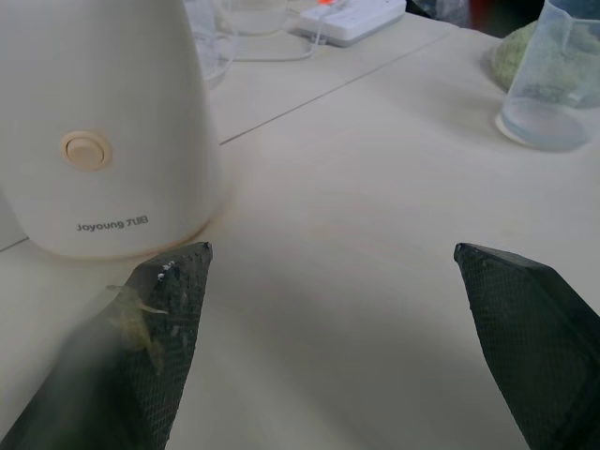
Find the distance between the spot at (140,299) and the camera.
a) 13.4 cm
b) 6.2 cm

b) 6.2 cm

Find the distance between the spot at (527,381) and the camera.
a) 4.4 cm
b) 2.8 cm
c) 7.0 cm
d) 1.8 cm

c) 7.0 cm

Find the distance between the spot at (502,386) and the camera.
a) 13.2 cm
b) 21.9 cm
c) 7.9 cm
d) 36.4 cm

c) 7.9 cm

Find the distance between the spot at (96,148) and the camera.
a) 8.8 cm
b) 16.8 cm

b) 16.8 cm

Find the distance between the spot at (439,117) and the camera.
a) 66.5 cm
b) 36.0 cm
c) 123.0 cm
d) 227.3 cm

b) 36.0 cm

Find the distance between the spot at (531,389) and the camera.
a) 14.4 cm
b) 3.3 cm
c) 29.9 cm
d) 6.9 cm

d) 6.9 cm

